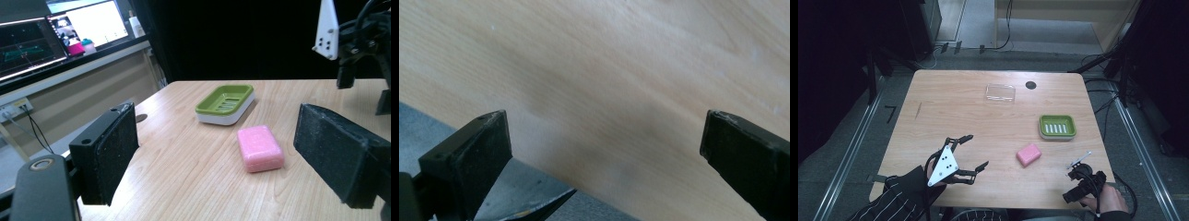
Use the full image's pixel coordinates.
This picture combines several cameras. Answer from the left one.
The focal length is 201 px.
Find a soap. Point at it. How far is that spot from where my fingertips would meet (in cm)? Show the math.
Where the fingertips would meet: pixel (213, 114), depth ≈ 11.2 cm
Soap: pixel (260, 148), depth ≈ 27.9 cm
Forward = object depth - fingertip depth = 27.9 - 11.2 = 16.7 cm
Right of the fingertips ≈ 8.0 cm
Down from the fingertips ≈ 5.1 cm
Distance = √(forward² + right² + down²) = √(16.7² + 8.0² + 5.1²) = 19.2 cm
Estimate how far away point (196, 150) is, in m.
0.363
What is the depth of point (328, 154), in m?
0.078
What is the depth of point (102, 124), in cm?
7.6
